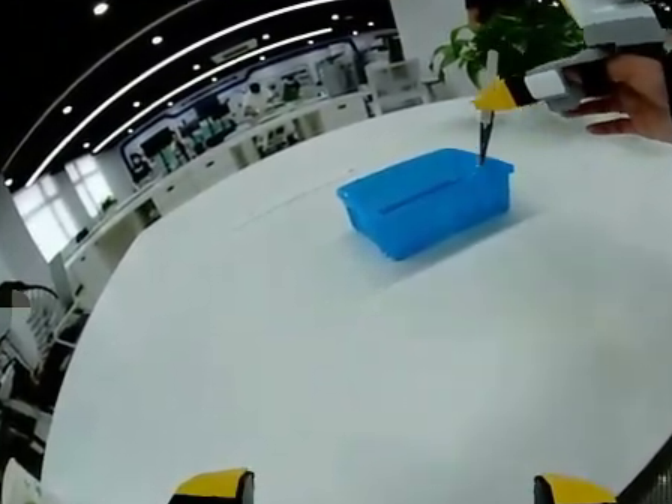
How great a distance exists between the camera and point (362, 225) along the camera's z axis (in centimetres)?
33.6

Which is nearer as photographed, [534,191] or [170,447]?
[170,447]

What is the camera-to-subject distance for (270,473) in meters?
0.167

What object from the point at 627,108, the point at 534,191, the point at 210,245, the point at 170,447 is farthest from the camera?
the point at 210,245

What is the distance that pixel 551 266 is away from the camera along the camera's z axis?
0.750 feet

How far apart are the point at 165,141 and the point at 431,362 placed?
589.5cm

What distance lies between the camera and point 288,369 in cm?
23.7

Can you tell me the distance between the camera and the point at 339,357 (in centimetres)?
23.0

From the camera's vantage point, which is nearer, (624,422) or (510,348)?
(624,422)

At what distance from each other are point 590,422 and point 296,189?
579 millimetres

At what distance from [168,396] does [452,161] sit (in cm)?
43.4

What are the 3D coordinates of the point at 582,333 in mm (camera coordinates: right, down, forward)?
(170, 50, 165)

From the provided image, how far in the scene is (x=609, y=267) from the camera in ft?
0.661

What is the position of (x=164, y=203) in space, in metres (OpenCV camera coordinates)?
(-1.543, -0.505, 2.529)

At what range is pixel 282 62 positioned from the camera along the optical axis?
4.722 meters

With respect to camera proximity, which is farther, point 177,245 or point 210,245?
point 177,245

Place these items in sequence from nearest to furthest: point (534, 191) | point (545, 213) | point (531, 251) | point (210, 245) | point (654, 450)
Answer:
point (654, 450)
point (531, 251)
point (545, 213)
point (534, 191)
point (210, 245)

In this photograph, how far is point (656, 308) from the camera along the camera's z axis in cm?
15.0

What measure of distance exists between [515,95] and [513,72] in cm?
47.7

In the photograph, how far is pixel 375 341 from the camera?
9.05 inches

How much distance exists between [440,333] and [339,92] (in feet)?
10.909

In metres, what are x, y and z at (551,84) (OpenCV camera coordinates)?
(0.143, -0.134, 0.169)

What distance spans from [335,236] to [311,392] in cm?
21.6
